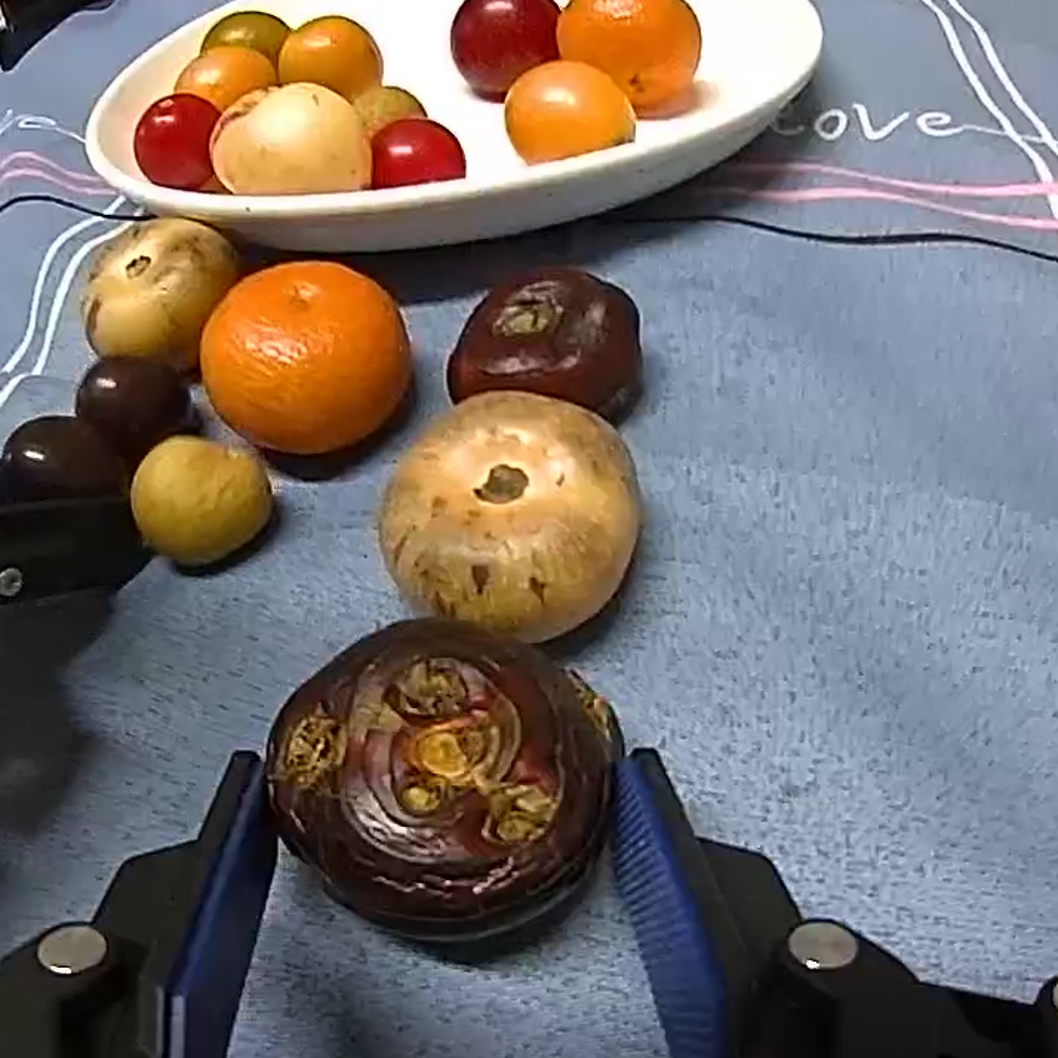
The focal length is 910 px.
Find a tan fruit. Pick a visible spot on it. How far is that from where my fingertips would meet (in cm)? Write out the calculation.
Where the fingertips would meet: pixel (459, 795), depth ≈ 12.9 cm
Tan fruit: pixel (510, 514), depth ≈ 14.2 cm
Forward = object depth − fingertip depth = 14.2 − 12.9 = 1.3 cm
Right of the fingertips ≈ 0.8 cm
Down from the fingertips ≈ -4.1 cm
Total distance = √(forward² + right² + down²) = √(1.3² + 0.8² + (-4.1)²) = 4.4 cm
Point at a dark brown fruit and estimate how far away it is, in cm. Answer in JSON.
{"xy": [443, 796], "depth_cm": 10.7}
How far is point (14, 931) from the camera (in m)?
0.135
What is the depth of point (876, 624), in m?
0.145
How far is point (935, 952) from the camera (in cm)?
10.8
